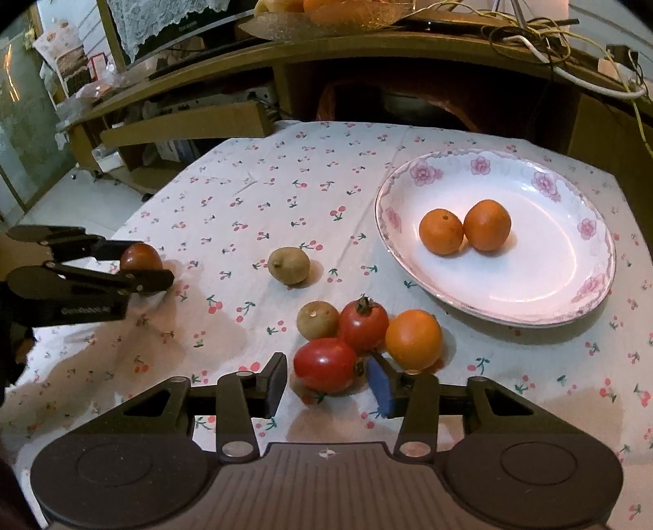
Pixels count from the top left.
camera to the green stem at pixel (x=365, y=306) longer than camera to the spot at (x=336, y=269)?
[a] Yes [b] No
b
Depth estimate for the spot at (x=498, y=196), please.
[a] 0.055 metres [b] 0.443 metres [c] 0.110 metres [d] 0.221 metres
d
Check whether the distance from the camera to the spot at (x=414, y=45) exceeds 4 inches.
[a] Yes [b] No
a
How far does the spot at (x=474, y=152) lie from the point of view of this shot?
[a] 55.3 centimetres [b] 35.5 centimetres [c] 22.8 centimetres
c
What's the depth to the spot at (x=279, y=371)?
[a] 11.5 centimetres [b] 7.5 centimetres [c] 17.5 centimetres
a
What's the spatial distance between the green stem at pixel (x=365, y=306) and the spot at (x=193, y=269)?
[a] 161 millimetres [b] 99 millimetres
a
